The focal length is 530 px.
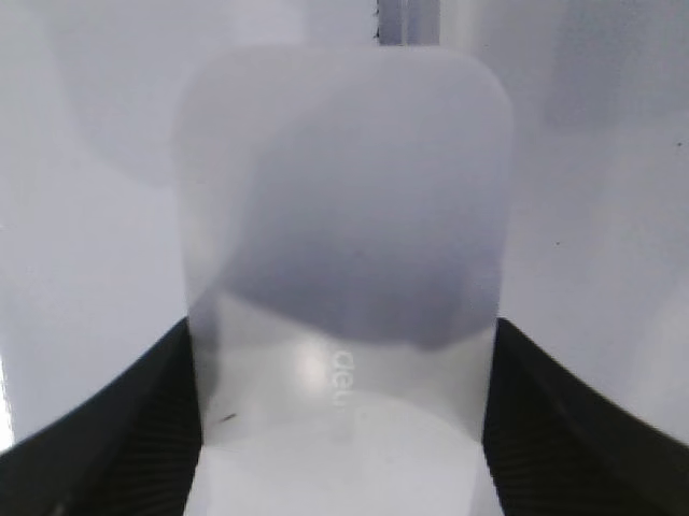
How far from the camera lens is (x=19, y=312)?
25.0cm

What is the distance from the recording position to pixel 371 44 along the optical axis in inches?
9.19

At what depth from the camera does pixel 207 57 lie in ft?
0.761

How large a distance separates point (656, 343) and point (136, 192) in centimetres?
27.3

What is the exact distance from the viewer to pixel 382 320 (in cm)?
10.2

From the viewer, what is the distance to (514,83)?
249mm

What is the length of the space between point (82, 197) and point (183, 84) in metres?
0.069

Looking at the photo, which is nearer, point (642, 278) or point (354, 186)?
point (354, 186)

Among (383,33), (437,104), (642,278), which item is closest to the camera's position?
(437,104)

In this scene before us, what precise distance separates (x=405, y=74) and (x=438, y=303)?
0.141ft

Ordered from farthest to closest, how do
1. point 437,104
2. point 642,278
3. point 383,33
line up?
point 642,278 > point 383,33 > point 437,104

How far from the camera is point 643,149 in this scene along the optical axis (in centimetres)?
25.9

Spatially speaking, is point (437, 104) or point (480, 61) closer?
point (437, 104)

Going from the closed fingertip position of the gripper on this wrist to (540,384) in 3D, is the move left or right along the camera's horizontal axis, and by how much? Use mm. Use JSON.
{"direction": "right", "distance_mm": 33}

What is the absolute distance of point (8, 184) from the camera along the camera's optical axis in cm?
23.8

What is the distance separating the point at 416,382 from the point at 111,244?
0.616 feet

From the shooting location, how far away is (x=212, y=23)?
0.229 m

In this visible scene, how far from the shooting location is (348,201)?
95 mm

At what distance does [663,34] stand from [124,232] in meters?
0.267

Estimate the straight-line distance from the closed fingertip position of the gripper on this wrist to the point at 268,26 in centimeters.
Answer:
16.4

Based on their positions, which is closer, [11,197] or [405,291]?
[405,291]

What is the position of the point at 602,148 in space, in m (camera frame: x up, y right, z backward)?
(0.043, 0.124, -0.258)

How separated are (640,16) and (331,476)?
24.6cm

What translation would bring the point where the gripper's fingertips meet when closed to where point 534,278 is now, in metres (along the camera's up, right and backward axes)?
(0.005, 0.096, -0.148)

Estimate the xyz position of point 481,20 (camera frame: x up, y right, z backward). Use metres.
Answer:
(0.099, 0.061, -0.242)

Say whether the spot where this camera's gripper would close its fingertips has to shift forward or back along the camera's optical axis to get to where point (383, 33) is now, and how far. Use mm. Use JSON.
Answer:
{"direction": "forward", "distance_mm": 112}

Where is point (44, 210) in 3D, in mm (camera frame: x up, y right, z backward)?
(13, -137, -241)
